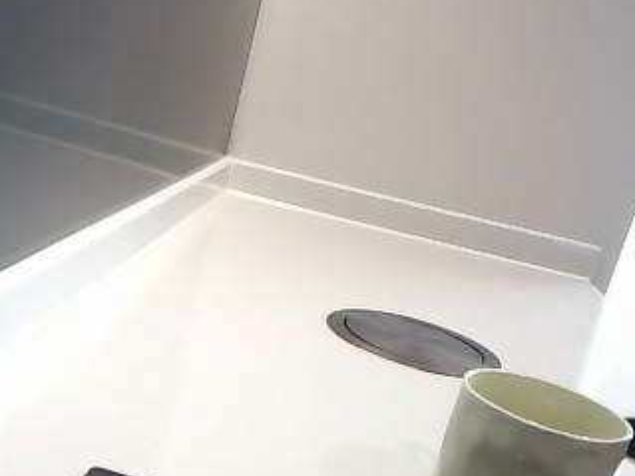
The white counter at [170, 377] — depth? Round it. 64 centimeters
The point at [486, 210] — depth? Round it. 138 centimeters
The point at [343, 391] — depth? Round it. 70 centimeters
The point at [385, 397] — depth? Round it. 71 centimeters
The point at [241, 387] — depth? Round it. 65 centimeters
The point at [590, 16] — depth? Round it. 131 centimeters
